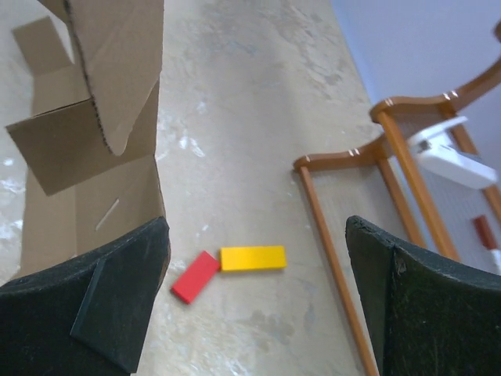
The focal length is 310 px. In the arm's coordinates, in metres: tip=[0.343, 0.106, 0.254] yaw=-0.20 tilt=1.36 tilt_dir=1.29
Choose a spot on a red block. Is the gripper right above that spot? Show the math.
Red block: at (199, 273)
Spot straight below the gripper: (183, 290)
Error right in the image ≈ 0.016 m
Error up in the image ≈ 0.020 m
Image right, in the arm's axes = (cos(yaw), sin(yaw)) = (cos(-0.20), sin(-0.20)) = (0.980, -0.199)
Image up, in the arm's axes = (-sin(yaw), cos(yaw)) = (0.199, 0.980)
Move = error right × image right + error up × image up = 0.016 × (0.980, -0.199) + 0.020 × (0.199, 0.980) = (0.020, 0.016) m
Goal = tip + move = (0.343, 0.106) + (0.020, 0.016) = (0.363, 0.122) m
Length of the move = √(0.020² + 0.016²) = 0.026 m
Lined up (within 0.02 m)? 0.026 ≥ 0.02, so no
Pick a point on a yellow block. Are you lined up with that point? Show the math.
Yellow block: at (237, 258)
Spot straight below the gripper: (183, 290)
Error right in the image ≈ 0.062 m
Error up in the image ≈ 0.040 m
Image right, in the arm's axes = (cos(yaw), sin(yaw)) = (cos(-0.20), sin(-0.20)) = (0.980, -0.199)
Image up, in the arm's axes = (-sin(yaw), cos(yaw)) = (0.199, 0.980)
Move = error right × image right + error up × image up = 0.062 × (0.980, -0.199) + 0.040 × (0.199, 0.980) = (0.069, 0.027) m
Goal = tip + move = (0.343, 0.106) + (0.069, 0.027) = (0.412, 0.133) m
Length of the move = √(0.069² + 0.027²) = 0.074 m
Lined up (within 0.02 m)? 0.074 ≥ 0.02, so no
